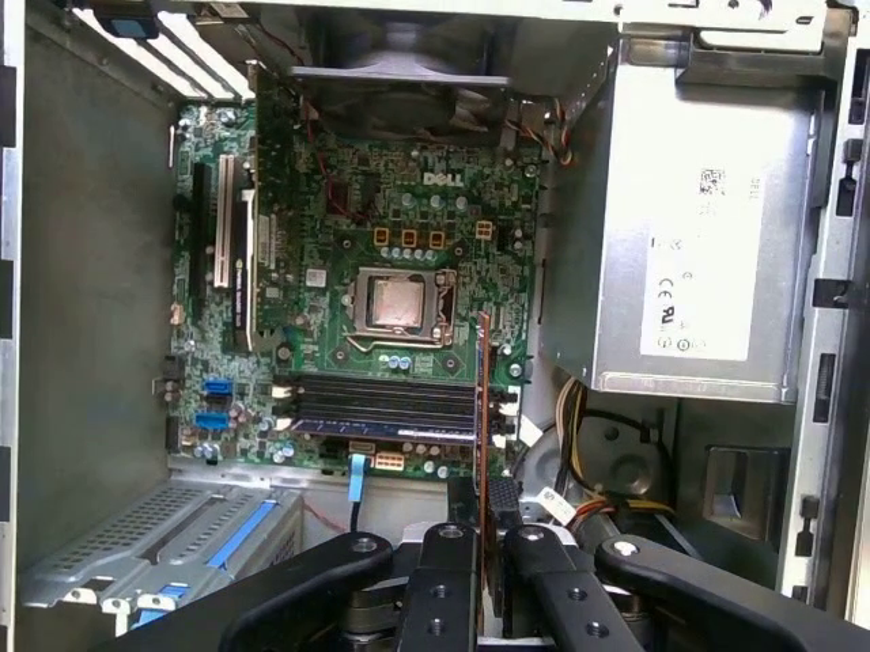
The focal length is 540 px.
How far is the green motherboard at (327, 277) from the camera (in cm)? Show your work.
Actual size ≈ 24.3 cm
Edge pixels: (174, 265), (531, 293)
Size in the image = √((531 − 174)² + (293 − 265)²) = 358 px
Distance from the camera = focal length × actual size / size in the image = 540 × 24.3 / 358 = 36.7 cm
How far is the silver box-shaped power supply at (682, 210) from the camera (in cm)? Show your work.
Actual size ≈ 12.2 cm
Edge pixels: (663, 394), (696, 86)
Size in the image = √((696 − 663)² + (394 − 86)²) = 310 px
Distance from the camera = focal length × actual size / size in the image = 540 × 12.2 / 310 = 21.3 cm
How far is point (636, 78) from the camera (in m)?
0.208
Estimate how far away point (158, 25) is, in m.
0.251
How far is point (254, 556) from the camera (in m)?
0.295
